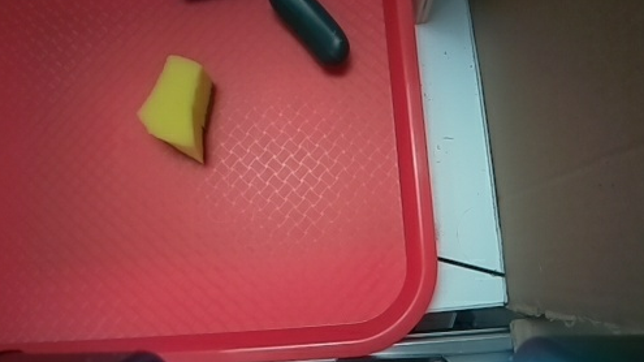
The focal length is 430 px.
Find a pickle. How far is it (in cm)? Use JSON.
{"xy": [308, 22], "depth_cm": 29.9}
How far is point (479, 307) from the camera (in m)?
0.31
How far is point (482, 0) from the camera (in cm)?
28.6
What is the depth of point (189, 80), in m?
0.30
